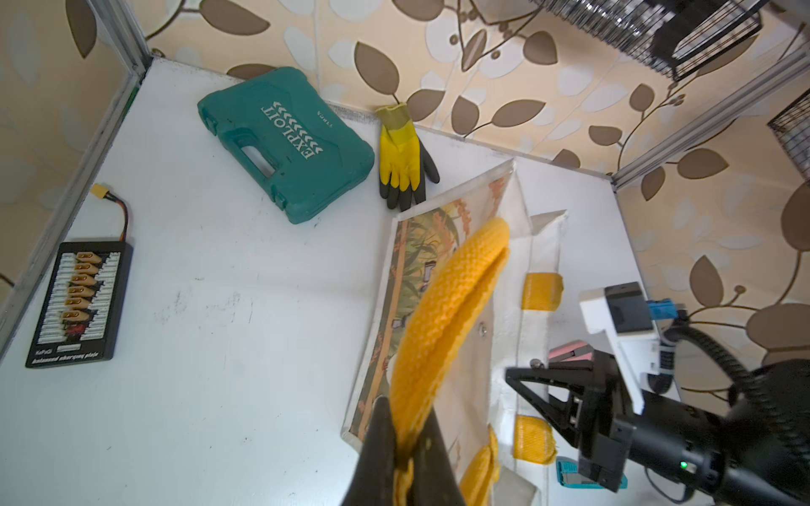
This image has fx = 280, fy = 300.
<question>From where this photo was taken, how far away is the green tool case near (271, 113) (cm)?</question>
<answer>Looking through the camera, the green tool case near (271, 113) is about 48.0 centimetres away.</answer>
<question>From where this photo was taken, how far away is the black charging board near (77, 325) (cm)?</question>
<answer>Looking through the camera, the black charging board near (77, 325) is about 33.3 centimetres away.</answer>
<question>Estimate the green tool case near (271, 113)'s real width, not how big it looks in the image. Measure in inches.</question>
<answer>The span of the green tool case near (271, 113) from edge to edge is 9.7 inches.</answer>
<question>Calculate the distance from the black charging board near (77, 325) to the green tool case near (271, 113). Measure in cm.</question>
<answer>From the black charging board near (77, 325) to the green tool case near (271, 113) it is 37.3 centimetres.</answer>
